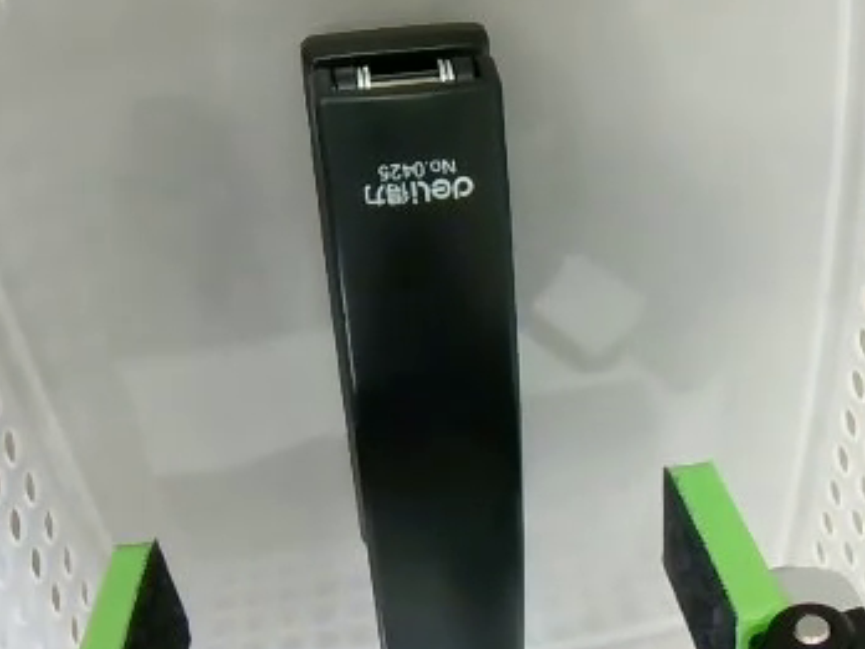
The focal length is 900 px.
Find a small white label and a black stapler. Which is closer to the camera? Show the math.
Small white label: pixel (597, 322), depth ≈ 19.1 cm
Black stapler: pixel (416, 404), depth ≈ 13.9 cm
Depths: 13.9 < 19.1
Answer: black stapler
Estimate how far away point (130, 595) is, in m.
0.13
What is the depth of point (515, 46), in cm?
16.0
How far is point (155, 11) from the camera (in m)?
0.15
